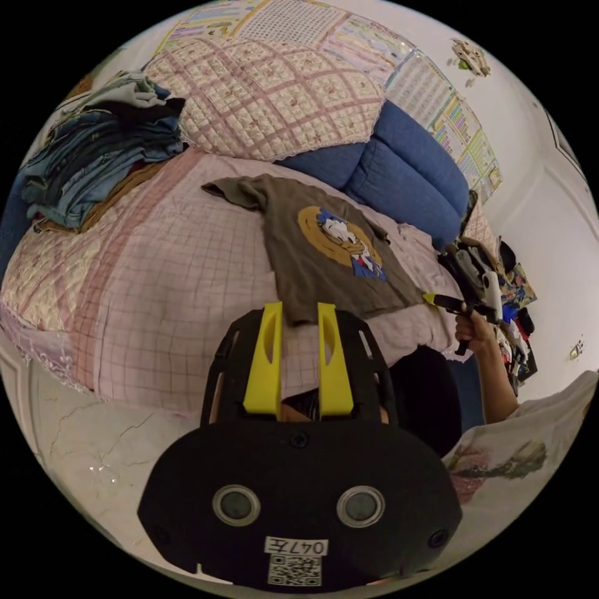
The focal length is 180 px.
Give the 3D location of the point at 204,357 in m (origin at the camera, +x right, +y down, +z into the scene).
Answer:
(-0.185, 0.098, 0.289)

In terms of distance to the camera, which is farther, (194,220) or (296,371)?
(194,220)

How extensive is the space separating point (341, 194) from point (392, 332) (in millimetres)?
1065

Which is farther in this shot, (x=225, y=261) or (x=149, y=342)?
(x=225, y=261)

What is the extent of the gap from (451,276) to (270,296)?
1886 millimetres

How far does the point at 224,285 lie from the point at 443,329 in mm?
1010

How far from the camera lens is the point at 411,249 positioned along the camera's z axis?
118.0cm

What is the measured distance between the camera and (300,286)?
449 mm

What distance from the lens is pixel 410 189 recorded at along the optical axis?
116.0 centimetres

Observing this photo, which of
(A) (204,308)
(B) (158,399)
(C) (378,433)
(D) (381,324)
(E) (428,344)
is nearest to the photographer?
(C) (378,433)

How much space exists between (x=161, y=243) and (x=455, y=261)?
7.107ft

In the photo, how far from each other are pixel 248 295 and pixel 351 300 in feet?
0.933

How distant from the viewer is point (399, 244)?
1086 millimetres

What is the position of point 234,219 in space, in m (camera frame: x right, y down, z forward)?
(-0.226, -0.281, 0.514)

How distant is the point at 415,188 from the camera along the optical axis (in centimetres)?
116.3

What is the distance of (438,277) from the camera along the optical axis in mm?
1171

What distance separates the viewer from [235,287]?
0.388m

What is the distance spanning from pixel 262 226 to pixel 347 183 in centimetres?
104.9

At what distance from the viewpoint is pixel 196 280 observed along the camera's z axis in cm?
35.4

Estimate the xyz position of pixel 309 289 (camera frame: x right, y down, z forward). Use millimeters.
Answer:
(16, -40, 448)

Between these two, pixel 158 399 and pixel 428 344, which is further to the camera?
pixel 428 344

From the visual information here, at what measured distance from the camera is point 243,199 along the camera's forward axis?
1.851 feet

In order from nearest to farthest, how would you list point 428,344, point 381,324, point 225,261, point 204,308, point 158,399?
point 158,399 → point 204,308 → point 225,261 → point 381,324 → point 428,344
